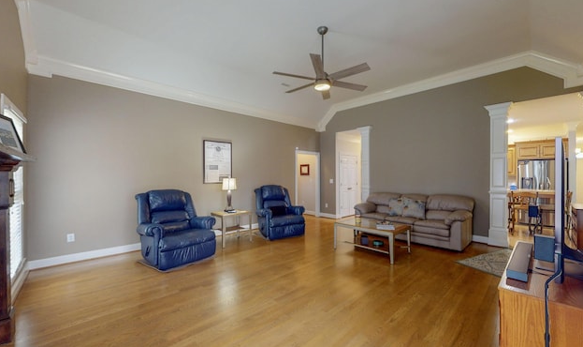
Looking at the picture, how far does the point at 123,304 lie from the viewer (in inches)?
105

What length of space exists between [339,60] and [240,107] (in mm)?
2466

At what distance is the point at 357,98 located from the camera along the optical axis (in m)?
6.72

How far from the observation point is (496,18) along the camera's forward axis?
3377 millimetres

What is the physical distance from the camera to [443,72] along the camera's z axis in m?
5.11

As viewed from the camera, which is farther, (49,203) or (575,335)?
(49,203)

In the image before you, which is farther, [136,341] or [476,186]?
[476,186]

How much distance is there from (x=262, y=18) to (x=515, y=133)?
314 inches

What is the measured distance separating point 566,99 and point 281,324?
5.93 meters

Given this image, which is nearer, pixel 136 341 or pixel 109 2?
pixel 136 341

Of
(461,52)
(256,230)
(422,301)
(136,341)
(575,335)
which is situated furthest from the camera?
(256,230)

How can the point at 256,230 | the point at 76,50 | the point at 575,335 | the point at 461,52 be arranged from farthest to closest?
the point at 256,230, the point at 461,52, the point at 76,50, the point at 575,335

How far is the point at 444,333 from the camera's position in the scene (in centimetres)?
215

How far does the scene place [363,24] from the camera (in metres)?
3.54

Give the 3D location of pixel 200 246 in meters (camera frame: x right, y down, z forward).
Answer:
(-1.37, 1.10, 3.84)

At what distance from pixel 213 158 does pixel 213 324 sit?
371 centimetres

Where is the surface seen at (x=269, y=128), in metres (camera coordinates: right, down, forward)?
(-0.57, -1.13, 6.51)

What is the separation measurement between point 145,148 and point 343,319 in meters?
4.17

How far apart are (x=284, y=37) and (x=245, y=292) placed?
3.58m

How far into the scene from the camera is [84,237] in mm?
3947

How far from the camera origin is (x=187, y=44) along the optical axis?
4003 millimetres

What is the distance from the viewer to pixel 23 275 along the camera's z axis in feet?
10.6

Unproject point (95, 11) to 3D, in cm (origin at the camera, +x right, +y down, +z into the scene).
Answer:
(-247, -204, 324)
